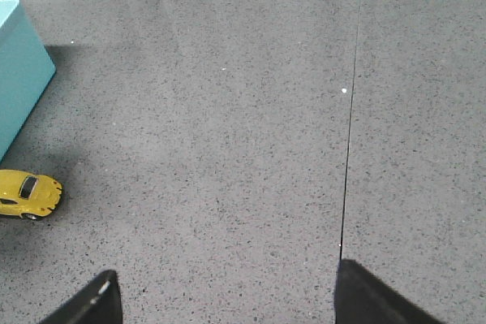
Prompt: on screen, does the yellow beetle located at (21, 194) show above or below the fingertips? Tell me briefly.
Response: In the picture, the yellow beetle located at (21, 194) is above the fingertips.

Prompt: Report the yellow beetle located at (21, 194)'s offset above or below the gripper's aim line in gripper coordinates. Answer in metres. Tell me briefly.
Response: The gripper should go 0.079 m down.

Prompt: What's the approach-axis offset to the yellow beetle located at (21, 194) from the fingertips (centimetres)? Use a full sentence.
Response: Along the gripper's pointing direction, the yellow beetle located at (21, 194) lies ahead of the fingertips by 27.5 cm.

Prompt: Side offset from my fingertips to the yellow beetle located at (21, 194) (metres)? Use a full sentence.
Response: Relative to the jaws, the side-to-side position of the yellow beetle located at (21, 194) is 0.208 m to the left.

